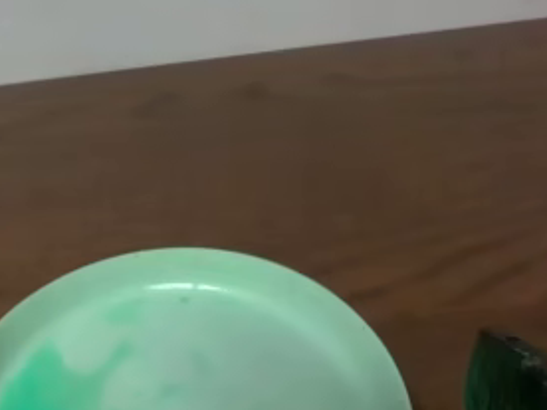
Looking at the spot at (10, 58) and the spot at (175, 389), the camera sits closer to the spot at (175, 389).
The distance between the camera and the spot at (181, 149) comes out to nineteen inches.
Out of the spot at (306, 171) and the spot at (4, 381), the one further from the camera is the spot at (306, 171).
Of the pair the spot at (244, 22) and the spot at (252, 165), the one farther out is the spot at (244, 22).
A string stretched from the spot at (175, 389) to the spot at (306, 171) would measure eight inches.
